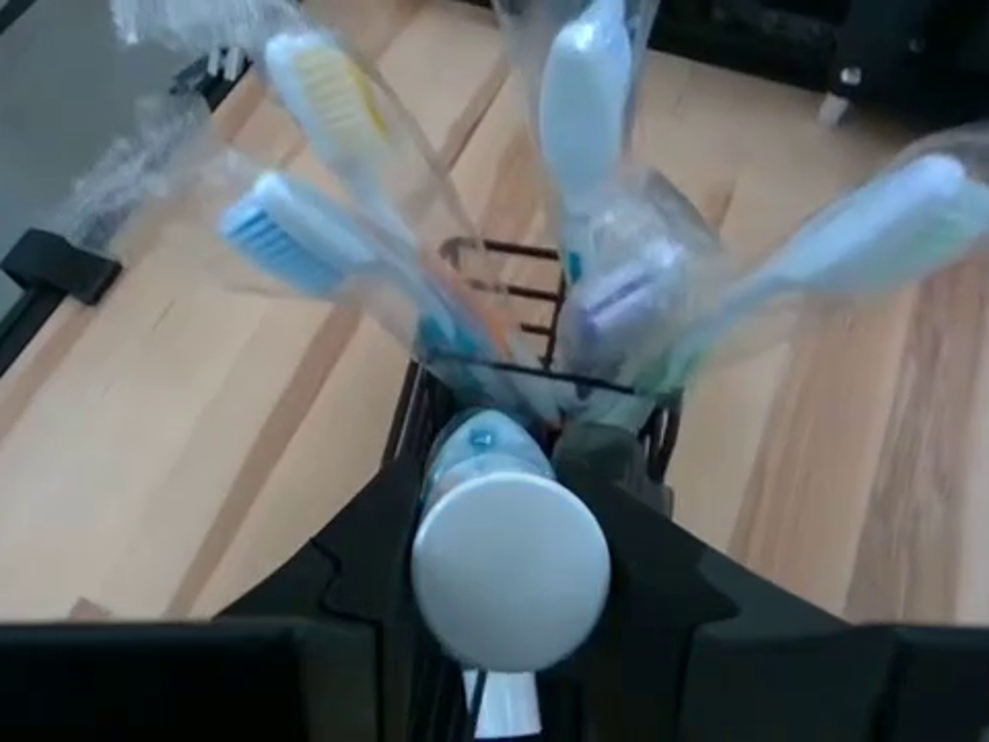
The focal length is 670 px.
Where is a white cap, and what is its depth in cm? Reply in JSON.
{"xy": [512, 553], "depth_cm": 7.4}
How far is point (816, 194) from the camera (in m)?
0.321
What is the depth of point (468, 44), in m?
0.383
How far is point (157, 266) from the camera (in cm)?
33.0
